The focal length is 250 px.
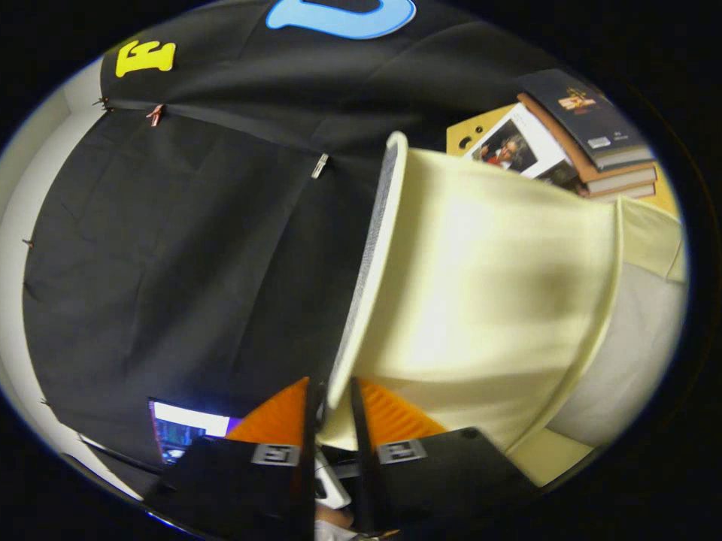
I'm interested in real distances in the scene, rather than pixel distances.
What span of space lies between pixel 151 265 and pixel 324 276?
0.59 metres

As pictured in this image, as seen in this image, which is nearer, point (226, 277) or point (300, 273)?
point (226, 277)

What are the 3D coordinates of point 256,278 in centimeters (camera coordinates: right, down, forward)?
(-33.2, 2.7, 73.6)

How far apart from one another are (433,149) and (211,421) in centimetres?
134.0

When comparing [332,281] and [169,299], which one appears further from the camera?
[332,281]

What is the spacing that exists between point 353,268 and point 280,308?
30.2 cm

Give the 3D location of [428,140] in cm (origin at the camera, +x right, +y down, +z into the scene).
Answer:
(24.6, -51.2, 72.3)

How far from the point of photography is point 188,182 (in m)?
0.63

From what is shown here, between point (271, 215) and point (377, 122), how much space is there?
514 millimetres

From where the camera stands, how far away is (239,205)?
71.7 centimetres

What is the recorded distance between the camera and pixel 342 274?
0.87 meters

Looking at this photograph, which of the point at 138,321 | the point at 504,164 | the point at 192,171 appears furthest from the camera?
the point at 192,171

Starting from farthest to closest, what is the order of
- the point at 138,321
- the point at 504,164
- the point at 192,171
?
the point at 192,171
the point at 138,321
the point at 504,164

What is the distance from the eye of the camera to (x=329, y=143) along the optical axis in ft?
2.64

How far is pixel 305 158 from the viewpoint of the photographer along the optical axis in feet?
2.73

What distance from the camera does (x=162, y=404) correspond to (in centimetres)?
49.6

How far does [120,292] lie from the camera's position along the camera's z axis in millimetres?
502

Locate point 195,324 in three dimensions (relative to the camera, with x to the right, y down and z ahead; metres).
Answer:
(-0.510, 0.193, 0.628)

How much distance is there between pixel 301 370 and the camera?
0.78 m

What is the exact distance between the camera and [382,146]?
0.79 m

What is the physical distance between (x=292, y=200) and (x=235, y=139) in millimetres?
366

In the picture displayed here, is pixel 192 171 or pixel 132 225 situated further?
pixel 192 171

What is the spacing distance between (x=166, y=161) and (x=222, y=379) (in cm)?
89.9
